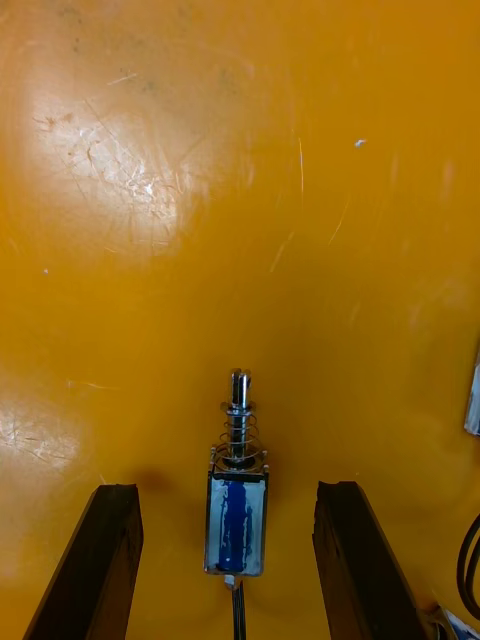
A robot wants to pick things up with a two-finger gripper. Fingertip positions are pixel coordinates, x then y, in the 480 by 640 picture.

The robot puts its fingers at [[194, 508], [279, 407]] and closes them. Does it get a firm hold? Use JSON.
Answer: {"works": false, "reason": "finger_hits_object"}

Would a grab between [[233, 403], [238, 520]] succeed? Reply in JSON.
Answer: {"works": false, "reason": "too_narrow"}

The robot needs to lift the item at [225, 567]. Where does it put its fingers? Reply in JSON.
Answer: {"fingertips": [[166, 457], [304, 461]]}

